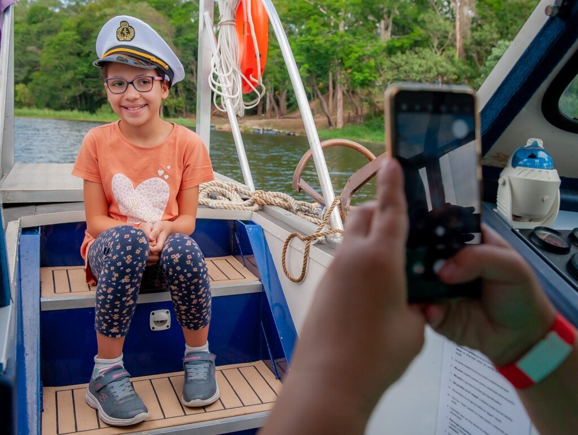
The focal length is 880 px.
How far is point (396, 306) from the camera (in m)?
0.802
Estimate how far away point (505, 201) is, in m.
1.392
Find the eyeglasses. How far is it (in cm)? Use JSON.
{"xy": [135, 82], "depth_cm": 178.7}
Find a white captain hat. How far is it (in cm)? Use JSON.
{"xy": [136, 47], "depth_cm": 178.2}
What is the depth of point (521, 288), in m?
0.842
